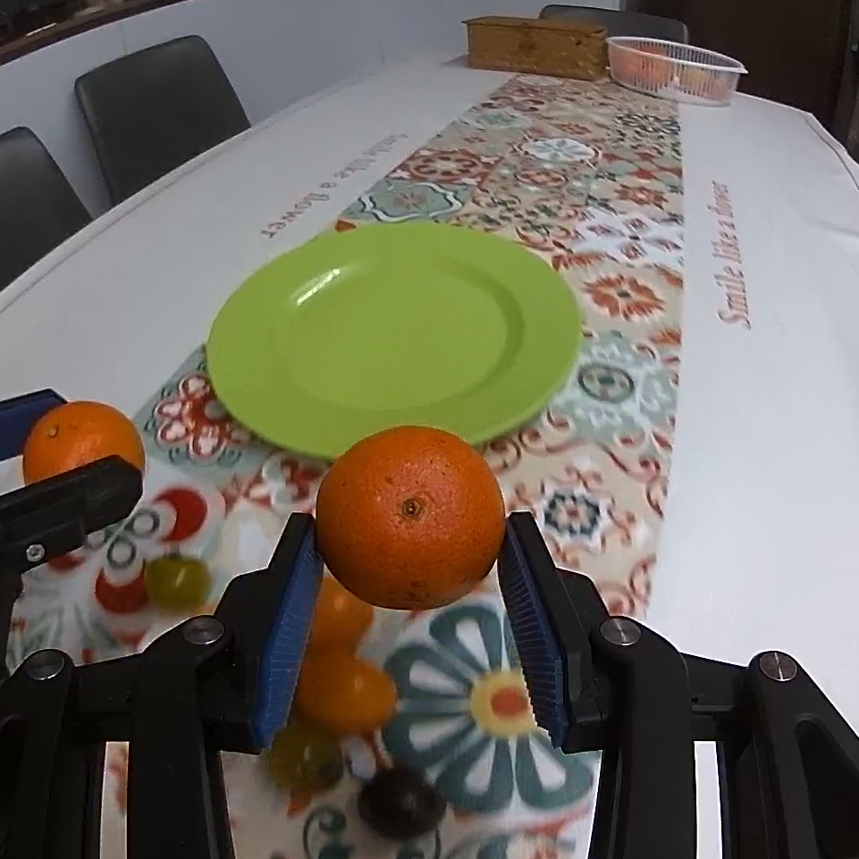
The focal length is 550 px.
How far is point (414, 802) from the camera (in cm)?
13.5
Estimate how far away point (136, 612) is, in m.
0.208
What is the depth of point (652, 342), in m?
0.317
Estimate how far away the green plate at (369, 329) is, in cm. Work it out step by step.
Physical size ≈ 21.4 cm
Edge pixels: (207, 357), (579, 318)
Size in pixels = √((579 − 207)² + (357 − 318)²) = 374 px
Distance from the camera = focal length × physical size / size in pixels = 550 × 21.4 / 374 = 31.5 cm
